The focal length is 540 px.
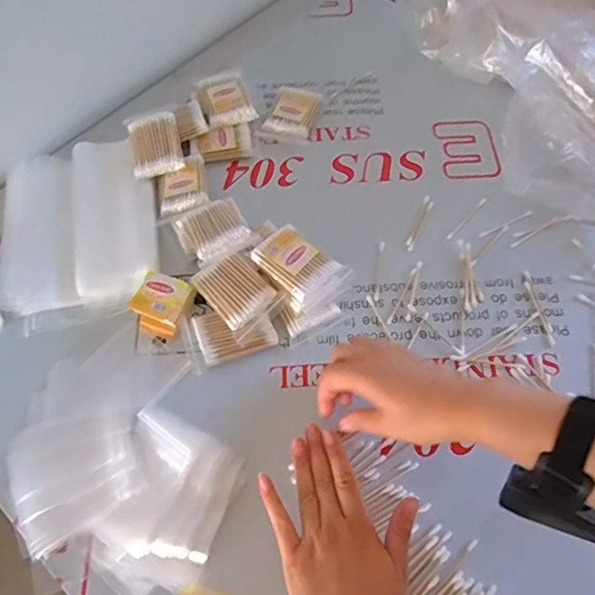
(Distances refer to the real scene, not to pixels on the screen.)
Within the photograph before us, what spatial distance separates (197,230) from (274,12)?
0.398 m

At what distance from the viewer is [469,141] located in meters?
0.645

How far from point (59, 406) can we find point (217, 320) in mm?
165

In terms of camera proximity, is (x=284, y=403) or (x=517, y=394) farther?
(x=284, y=403)

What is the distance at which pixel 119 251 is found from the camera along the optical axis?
1.880 ft

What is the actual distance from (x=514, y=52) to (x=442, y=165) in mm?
168

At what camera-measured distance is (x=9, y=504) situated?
0.463 m

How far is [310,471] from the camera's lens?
0.460 meters

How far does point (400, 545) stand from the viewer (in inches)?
16.45

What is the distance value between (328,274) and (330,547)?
234 mm

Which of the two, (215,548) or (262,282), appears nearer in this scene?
(215,548)

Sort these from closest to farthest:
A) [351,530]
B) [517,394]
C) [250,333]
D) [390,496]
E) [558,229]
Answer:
[517,394] < [351,530] < [390,496] < [250,333] < [558,229]

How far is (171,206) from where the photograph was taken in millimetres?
590

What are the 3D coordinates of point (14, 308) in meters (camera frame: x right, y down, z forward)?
(-0.280, 0.011, 0.535)

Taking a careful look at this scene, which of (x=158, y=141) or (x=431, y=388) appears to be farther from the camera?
(x=158, y=141)

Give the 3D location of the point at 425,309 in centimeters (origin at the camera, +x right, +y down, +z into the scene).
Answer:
(12.9, 1.2, 54.3)

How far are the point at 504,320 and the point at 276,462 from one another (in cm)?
26.3

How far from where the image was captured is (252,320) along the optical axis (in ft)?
1.710

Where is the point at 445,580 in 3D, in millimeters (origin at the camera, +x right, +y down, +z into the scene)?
(119, 227, 435)

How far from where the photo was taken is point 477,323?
536mm

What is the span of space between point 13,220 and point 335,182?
1.174ft

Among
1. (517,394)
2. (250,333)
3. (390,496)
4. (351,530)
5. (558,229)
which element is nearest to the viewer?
(517,394)

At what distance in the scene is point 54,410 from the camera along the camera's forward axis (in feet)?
1.645
